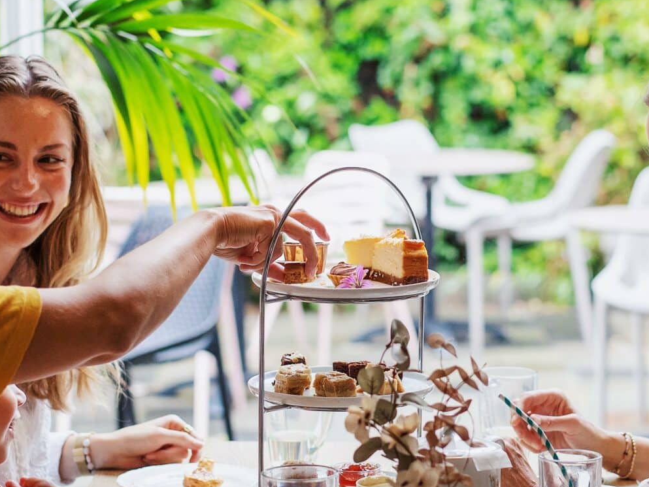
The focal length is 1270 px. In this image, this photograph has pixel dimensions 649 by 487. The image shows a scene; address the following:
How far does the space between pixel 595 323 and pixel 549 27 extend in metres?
2.62

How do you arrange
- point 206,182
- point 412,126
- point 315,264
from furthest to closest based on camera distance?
point 412,126, point 206,182, point 315,264

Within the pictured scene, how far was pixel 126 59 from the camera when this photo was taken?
2.63 m

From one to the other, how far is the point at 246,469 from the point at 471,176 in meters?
5.57

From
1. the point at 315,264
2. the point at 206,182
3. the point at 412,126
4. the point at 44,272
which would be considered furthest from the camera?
the point at 412,126

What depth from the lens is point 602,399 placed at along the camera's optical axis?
201 inches

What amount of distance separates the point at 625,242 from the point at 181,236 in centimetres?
413

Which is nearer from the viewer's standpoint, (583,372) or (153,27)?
(153,27)

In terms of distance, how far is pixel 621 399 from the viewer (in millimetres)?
5517

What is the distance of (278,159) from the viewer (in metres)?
7.66

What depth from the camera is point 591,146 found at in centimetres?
652

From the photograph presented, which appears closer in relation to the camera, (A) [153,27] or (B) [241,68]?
(A) [153,27]

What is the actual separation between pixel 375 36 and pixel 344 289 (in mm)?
5980

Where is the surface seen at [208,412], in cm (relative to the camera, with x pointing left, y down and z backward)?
(48, 70, -524)

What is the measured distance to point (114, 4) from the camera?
265cm

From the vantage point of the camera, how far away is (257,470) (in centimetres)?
193

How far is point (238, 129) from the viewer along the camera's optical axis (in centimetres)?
275

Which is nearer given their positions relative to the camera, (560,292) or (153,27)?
(153,27)

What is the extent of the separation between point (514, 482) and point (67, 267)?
97cm

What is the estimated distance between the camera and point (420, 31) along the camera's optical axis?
7.49 metres

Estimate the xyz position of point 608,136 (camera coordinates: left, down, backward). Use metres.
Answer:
(-1.47, -0.55, -6.57)

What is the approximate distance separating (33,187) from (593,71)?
5.72 m

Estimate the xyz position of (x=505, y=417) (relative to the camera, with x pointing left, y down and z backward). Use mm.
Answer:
(-317, 304, -2223)
